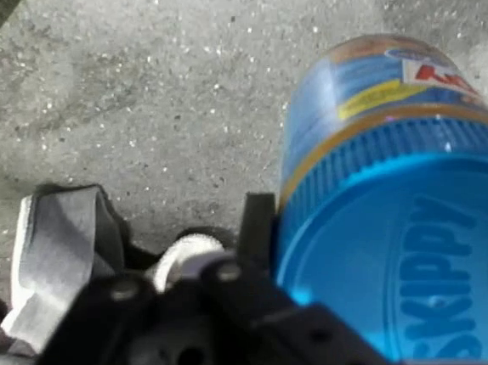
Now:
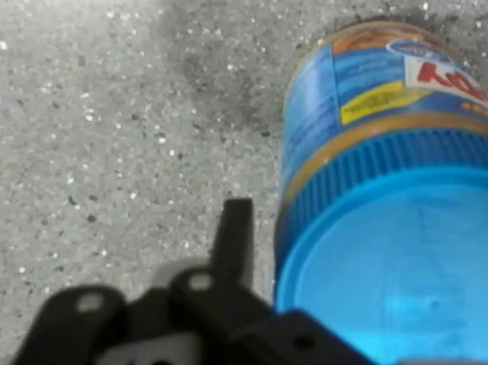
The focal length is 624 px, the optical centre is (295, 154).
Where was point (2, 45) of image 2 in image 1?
[314, 30]
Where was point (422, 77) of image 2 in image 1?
moved
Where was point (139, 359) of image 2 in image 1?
on the gripper
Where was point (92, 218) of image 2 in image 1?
hidden
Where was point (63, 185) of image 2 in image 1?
hidden
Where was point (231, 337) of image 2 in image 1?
on the gripper
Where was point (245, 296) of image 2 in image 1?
on the gripper
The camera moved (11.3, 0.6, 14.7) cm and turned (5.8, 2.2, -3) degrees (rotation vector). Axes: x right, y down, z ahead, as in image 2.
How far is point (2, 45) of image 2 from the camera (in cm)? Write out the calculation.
In image 1: (314, 30)
Lens distortion: small
With the camera's turn undone = (314, 30) rotated by (-5.8, -2.2, 3) degrees = (295, 95)
Shift in x = 295 - 2 = 293 px
Pixels from centre = 295 - 295 = 0 px
Depth = (focal length * move right - pixels from centre * move ahead) / shift = (624 * 11.3 - 0 * 14.7) / 293 = (7051.2 - 0) / 293 = 7051.2 / 293 = 24.1 cm
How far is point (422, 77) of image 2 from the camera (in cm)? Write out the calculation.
In image 1: it moved, so can't triangulate
Estimated depth: about 17.1 cm
